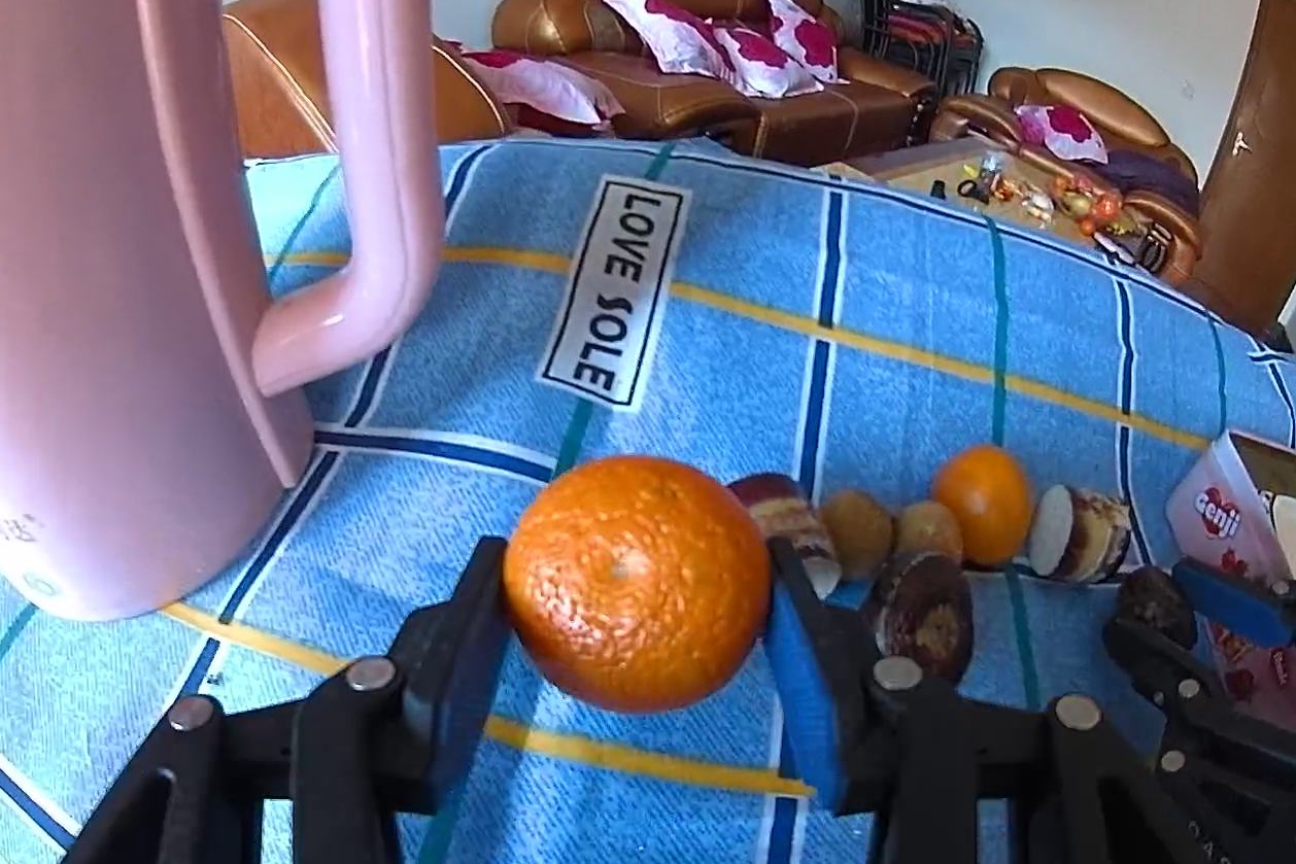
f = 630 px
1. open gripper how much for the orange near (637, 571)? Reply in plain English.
The span of the orange near (637, 571) from edge to edge is 4.3 cm.
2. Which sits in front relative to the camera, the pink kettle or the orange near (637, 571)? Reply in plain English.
Between the pink kettle and the orange near (637, 571), the one closer to the camera is the orange.
